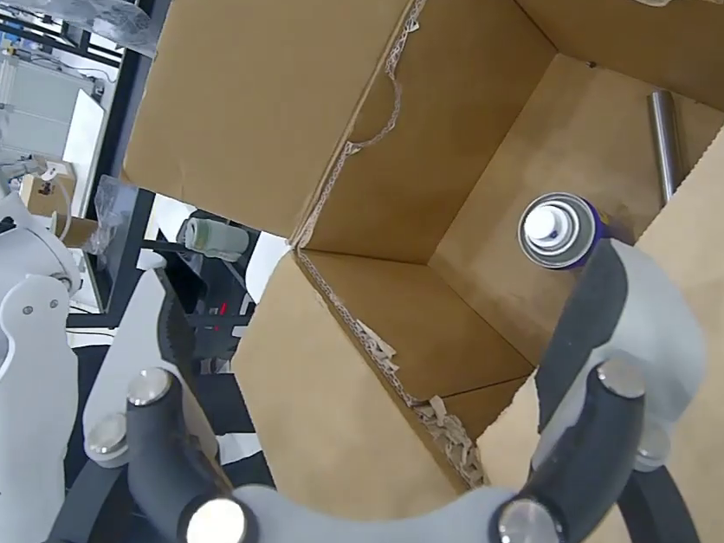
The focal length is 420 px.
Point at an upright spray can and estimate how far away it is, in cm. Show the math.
Pixel: (556, 230)
Edge pixels: (522, 250), (600, 212)
Size in the image = sqrt((600 - 522)^2 + (250 - 212)^2) = 87 px
True size: about 4.7 cm
Depth = focal length * true size / size in the image = 420 * 4.7 / 87 = 22.7 cm
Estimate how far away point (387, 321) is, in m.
0.280
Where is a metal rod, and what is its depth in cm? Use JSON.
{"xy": [662, 142], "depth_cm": 27.4}
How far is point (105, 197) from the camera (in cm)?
75.3
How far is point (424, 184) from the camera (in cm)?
34.9
